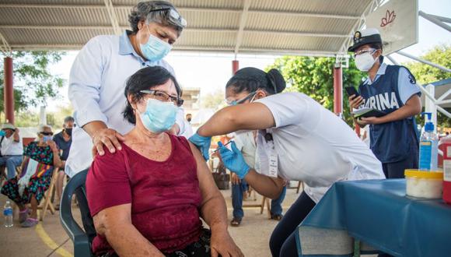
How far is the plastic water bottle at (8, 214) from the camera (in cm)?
460.5
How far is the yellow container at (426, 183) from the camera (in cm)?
113.2
